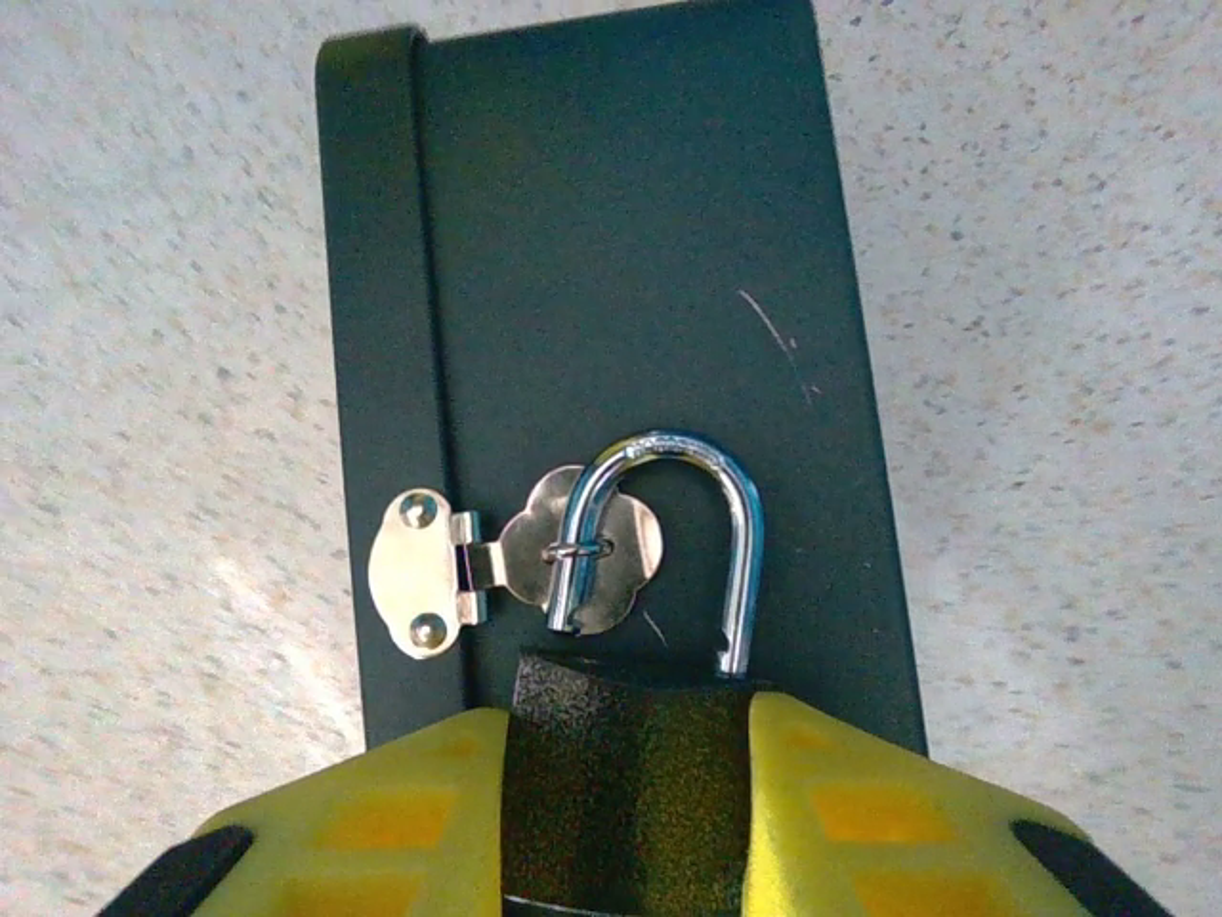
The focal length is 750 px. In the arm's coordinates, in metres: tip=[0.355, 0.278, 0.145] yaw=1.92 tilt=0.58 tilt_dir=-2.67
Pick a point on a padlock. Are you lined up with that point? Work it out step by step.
Padlock: at (621, 812)
Going straight down, the gripper lands at: (624, 743)
Gap right in the picture ≈ 0.000 m
Gap up in the picture ≈ -0.005 m
Picture right, in the arm's axes = (cos(yaw), sin(yaw)) = (cos(1.92), sin(1.92)) = (-0.342, 0.940)
Picture up, in the arm's axes = (-sin(yaw), cos(yaw)) = (-0.940, -0.342)
Move = gap right · picture right + gap up · picture up = 0.000 · (-0.342, 0.940) + (-0.005) · (-0.940, -0.342) = (0.005, 0.002) m
New position = tip + move = (0.355, 0.278) + (0.005, 0.002) = (0.360, 0.280) m
Distance to move = √(0.005² + 0.002²) = 0.005 m
Lined up (within 0.02 m)? 0.005 < 0.02, so yes
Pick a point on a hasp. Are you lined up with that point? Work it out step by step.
Hasp: at (424, 575)
Going straight down, the gripper lands at: (624, 743)
Gap right in the picture ≈ -0.030 m
Gap up in the picture ≈ 0.020 m
Picture right, in the arm's axes = (cos(yaw), sin(yaw)) = (cos(1.92), sin(1.92)) = (-0.342, 0.940)
Picture up, in the arm's axes = (-sin(yaw), cos(yaw)) = (-0.940, -0.342)
Move = gap right · picture right + gap up · picture up = -0.030 · (-0.342, 0.940) + 0.020 · (-0.940, -0.342) = (-0.009, -0.035) m
New position = tip + move = (0.355, 0.278) + (-0.009, -0.035) = (0.346, 0.243) m
Distance to move = √((-0.009)² + (-0.035)²) = 0.036 m
Lined up (within 0.02 m)? 0.036 ≥ 0.02, so no
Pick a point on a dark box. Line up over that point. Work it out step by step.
Dark box: at (611, 251)
Going straight down, the gripper lands at: (624, 743)
Gap right in the picture ≈ -0.003 m
Gap up in the picture ≈ 0.069 m
Picture right, in the arm's axes = (cos(yaw), sin(yaw)) = (cos(1.92), sin(1.92)) = (-0.342, 0.940)
Picture up, in the arm's axes = (-sin(yaw), cos(yaw)) = (-0.940, -0.342)
Move = gap right · picture right + gap up · picture up = -0.003 · (-0.342, 0.940) + 0.069 · (-0.940, -0.342) = (-0.064, -0.026) m
New position = tip + move = (0.355, 0.278) + (-0.064, -0.026) = (0.291, 0.252) m
Distance to move = √((-0.064)² + (-0.026)²) = 0.069 m
Lined up before the move (within 0.02 m)? 0.069 ≥ 0.02, so no
